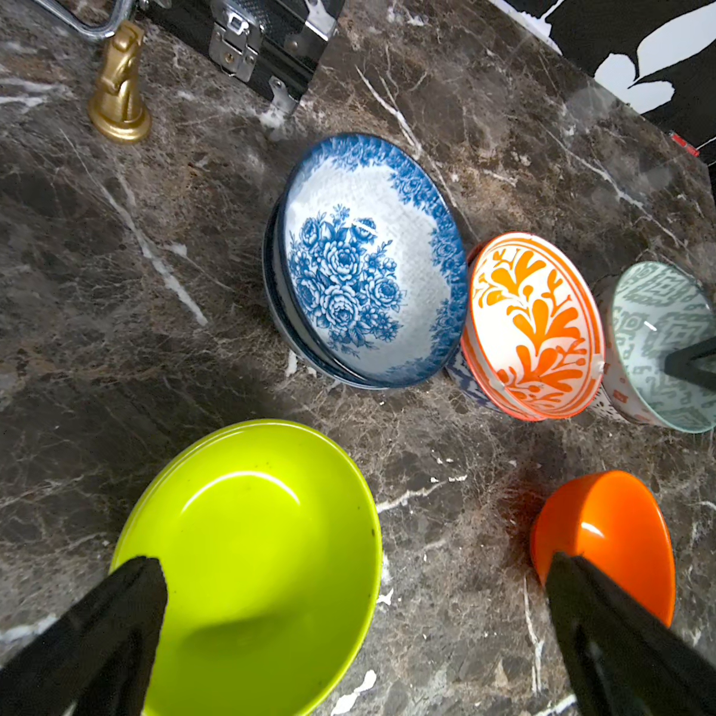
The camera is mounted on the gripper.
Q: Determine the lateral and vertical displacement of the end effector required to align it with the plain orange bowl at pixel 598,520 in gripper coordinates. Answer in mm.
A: 189 mm to the right, then 165 mm down
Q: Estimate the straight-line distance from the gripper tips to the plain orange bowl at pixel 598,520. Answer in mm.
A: 297 mm
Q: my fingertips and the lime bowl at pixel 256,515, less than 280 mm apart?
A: yes
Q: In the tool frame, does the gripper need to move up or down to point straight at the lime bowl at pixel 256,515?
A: down
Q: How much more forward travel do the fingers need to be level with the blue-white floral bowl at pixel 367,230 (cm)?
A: 18.4 cm
